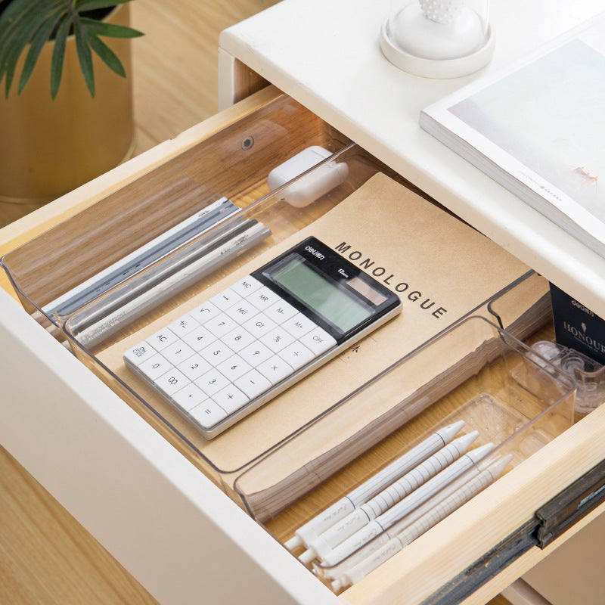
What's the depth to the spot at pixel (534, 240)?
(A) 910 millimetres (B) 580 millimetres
(A) 910 millimetres
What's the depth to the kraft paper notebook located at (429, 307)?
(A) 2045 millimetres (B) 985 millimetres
(B) 985 millimetres
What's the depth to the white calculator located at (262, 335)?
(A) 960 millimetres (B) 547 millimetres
(A) 960 millimetres
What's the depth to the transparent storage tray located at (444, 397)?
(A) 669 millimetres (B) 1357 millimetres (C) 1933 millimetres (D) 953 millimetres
(D) 953 millimetres
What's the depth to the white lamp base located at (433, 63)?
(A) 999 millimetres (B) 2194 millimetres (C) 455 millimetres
(A) 999 millimetres
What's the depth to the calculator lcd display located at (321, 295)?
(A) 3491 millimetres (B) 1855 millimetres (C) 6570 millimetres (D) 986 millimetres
(D) 986 millimetres
